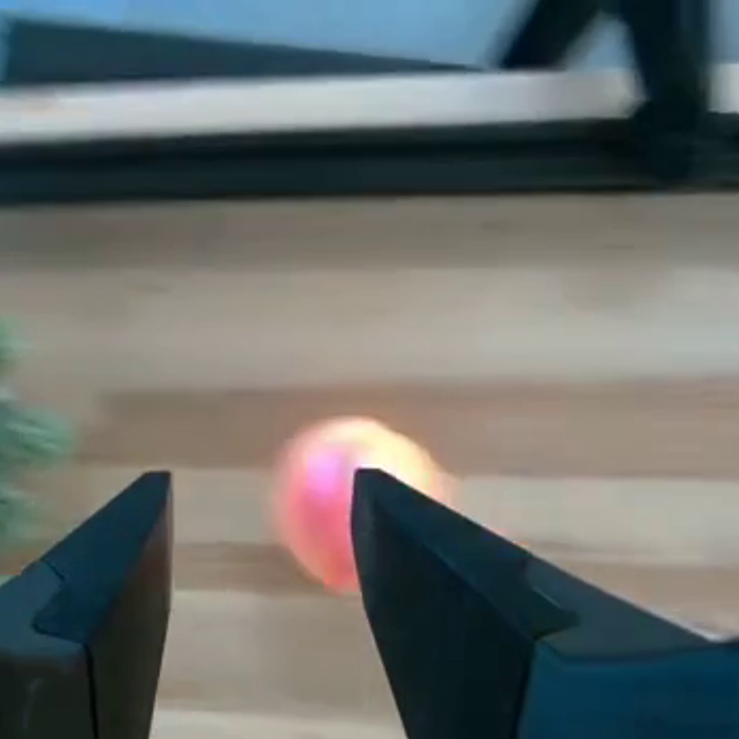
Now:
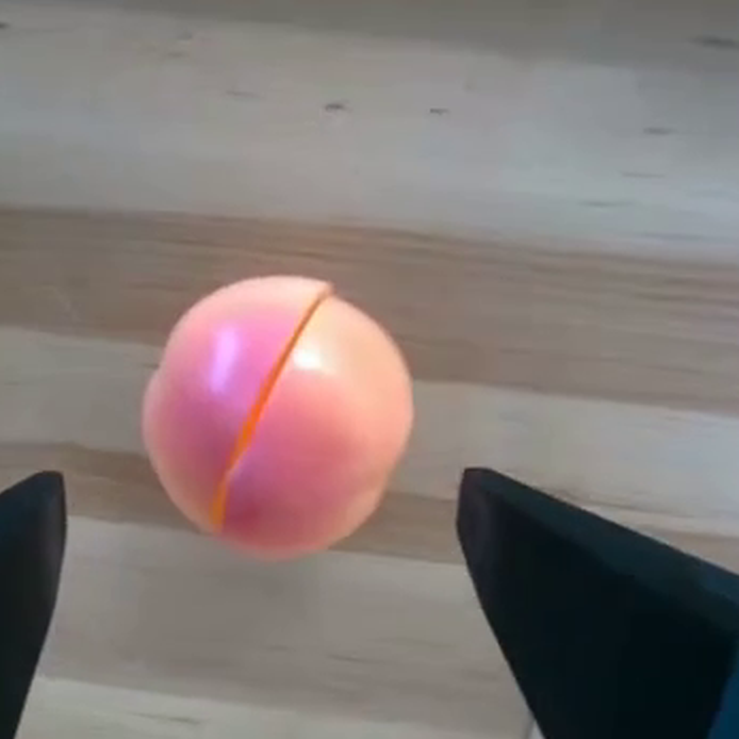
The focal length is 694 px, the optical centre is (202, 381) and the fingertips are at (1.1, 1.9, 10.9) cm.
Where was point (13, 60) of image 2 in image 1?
[181, 306]
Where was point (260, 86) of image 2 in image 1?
[331, 302]
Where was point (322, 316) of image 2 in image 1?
[377, 439]
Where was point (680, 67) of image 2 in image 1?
[589, 263]
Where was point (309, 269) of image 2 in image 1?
[367, 410]
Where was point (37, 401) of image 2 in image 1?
[198, 515]
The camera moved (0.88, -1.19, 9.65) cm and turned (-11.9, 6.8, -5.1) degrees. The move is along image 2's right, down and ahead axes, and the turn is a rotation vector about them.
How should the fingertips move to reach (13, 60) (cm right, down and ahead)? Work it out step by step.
Match in image 1: (181, 306)
Lens distortion: small
With the camera's turn undone = (181, 306) rotated by (11.9, -6.8, 5.1) degrees = (109, 147)
Parallax in x = 109 - 13 = 96 px
Pixels from centre = 109 - 202 = -93 px
Depth = (focal length * move right - pixels from centre * move ahead) / parallax = (694 * 0.88 - (-93) * 9.65) / 96 = (610.72 - (-897.45)) / 96 = 1508.17 / 96 = 15.7 cm
Right of the camera = (x - centre x) * depth / focal length = (13 - 202) * 15.7 / 694 = -4.3 cm
Down from the camera = (y - centre y) * depth / focal length = (60 - 381) * 15.7 / 694 = -7.3 cm
Offset = (right, down, depth) - fingertips = (-4.3, -7.3, 15.7) - (1.1, 1.9, 10.9) = (-5.4, -9.2, 4.8) cm
Between the fingers? no
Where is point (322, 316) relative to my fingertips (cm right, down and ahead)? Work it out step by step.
Match in image 1: (377, 439)
Lens distortion: small, but there's too little parallax to triangulate reliably
Estimated depth ~ 12.7 cm
Right of the camera = (x - centre x) * depth / focal length = (322 - 202) * 12.7 / 694 = 2.2 cm
Down from the camera = (y - centre y) * depth / focal length = (316 - 381) * 12.7 / 694 = -1.2 cm
Offset = (right, down, depth) - fingertips = (2.2, -1.2, 12.7) - (1.1, 1.9, 10.9) = (1.1, -3.1, 1.8) cm
Between the fingers? no
